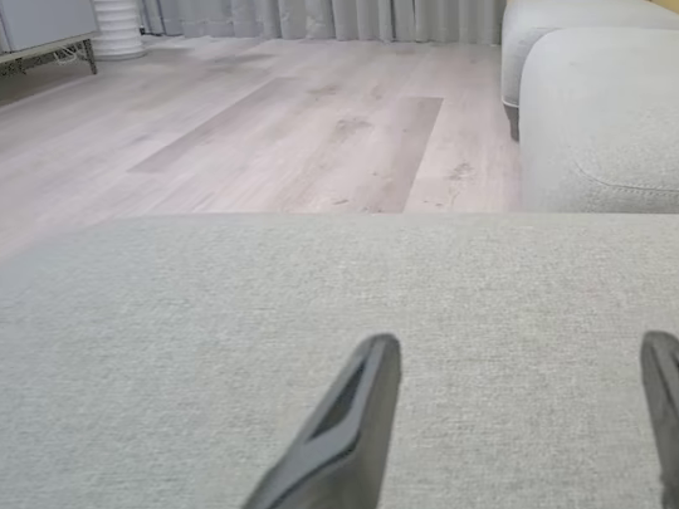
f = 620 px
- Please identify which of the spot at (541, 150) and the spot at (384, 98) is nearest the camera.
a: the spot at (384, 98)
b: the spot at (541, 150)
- b
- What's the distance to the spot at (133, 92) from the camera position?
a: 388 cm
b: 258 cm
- b
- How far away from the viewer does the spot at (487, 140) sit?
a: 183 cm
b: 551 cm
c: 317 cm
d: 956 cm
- a
